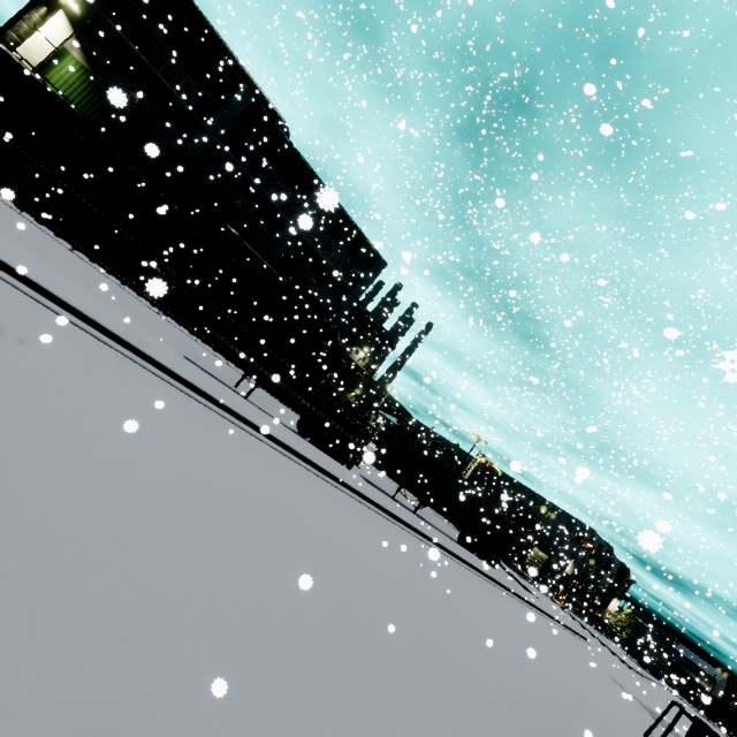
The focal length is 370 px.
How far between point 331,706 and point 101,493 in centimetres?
339

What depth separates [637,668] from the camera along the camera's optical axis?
47.5m

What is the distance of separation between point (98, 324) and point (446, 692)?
10.6 metres

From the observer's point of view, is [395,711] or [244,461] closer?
[395,711]

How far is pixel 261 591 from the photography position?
15.5 ft

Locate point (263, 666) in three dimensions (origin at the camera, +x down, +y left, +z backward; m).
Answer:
(2.95, 1.04, -3.65)

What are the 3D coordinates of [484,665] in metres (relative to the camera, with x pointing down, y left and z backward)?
(6.70, -2.62, -8.33)

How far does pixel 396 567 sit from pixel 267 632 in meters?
6.81

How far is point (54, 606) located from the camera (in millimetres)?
2736

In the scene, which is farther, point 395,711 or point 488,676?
point 488,676

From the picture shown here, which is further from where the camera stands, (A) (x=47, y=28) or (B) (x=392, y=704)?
(A) (x=47, y=28)

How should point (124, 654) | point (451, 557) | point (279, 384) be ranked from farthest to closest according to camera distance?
point (451, 557) > point (279, 384) > point (124, 654)

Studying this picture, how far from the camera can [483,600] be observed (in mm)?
14867

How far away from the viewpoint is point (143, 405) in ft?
23.9

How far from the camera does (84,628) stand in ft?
9.05

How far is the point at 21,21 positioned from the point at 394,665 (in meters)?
34.1

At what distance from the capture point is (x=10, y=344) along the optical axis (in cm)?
564

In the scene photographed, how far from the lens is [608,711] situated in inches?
535

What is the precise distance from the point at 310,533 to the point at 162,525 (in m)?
3.81

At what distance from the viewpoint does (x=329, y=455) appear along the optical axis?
60.5 feet

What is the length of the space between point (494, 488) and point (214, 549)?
7754cm

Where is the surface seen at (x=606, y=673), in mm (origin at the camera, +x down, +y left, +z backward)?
(18946, -14792, -22922)

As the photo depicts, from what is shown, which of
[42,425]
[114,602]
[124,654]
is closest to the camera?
[124,654]
